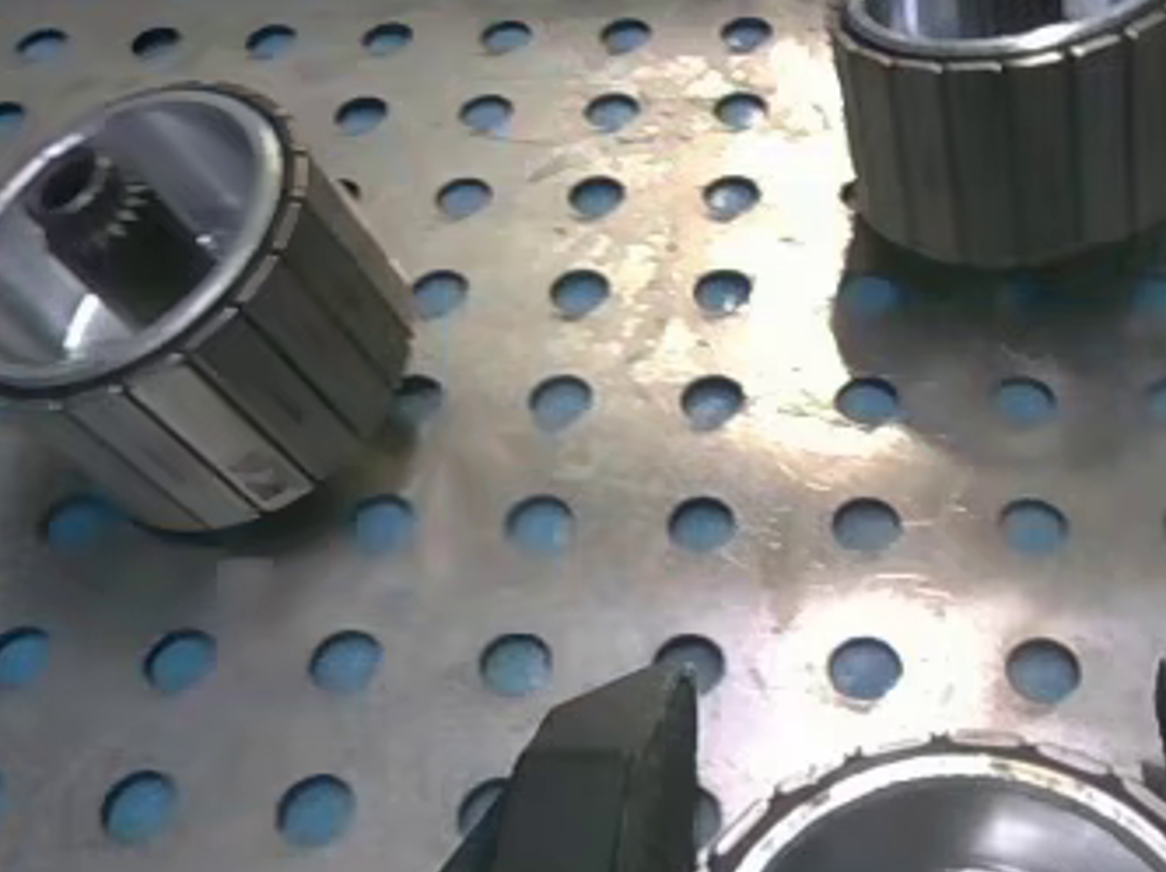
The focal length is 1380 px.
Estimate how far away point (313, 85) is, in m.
0.179
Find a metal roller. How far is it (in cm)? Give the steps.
Location: (166, 288)
Opposite edges: (47, 149), (314, 482)
Size in pixels = sqrt((314 - 47)**2 + (482 - 149)**2) = 427 px
Physical size ~ 3.8 cm
Distance from the camera = focal length * physical size / size in pixels = 1380 * 3.8 / 427 = 12.3 cm
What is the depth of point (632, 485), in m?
0.139
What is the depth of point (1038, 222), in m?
0.140
